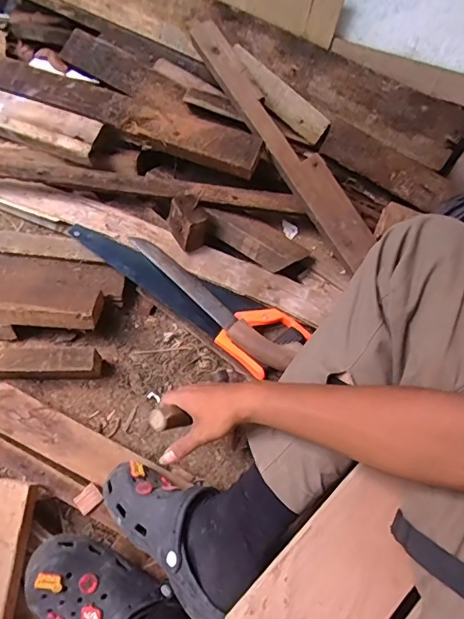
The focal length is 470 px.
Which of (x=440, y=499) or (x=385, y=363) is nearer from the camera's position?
(x=440, y=499)

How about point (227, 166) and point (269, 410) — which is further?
point (227, 166)

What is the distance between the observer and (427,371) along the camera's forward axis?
458 millimetres

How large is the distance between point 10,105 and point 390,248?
0.672m

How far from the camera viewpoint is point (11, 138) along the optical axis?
0.810 m

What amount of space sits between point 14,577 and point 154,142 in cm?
65.9

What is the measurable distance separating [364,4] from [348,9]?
0.086ft

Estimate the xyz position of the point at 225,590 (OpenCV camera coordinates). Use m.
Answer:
(-0.007, 0.307, 0.517)

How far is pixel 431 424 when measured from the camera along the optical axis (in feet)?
1.235

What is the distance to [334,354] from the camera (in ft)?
1.717

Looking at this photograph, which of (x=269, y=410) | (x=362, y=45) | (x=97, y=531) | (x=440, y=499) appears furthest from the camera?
(x=362, y=45)

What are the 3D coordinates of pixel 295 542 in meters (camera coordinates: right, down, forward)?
(0.064, 0.235, 0.476)

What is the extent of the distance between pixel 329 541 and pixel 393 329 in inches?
8.86

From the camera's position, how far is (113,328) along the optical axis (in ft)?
2.704

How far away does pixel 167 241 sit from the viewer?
816 mm

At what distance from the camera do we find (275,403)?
482 mm

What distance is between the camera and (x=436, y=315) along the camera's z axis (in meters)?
0.466

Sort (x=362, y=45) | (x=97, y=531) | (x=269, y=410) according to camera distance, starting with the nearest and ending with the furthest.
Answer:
(x=269, y=410) → (x=97, y=531) → (x=362, y=45)

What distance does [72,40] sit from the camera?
0.826m

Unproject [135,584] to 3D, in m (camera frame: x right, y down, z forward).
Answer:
(-0.119, 0.338, 0.580)

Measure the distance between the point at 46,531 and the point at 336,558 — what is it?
418 mm

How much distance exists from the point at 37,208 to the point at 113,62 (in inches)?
11.32
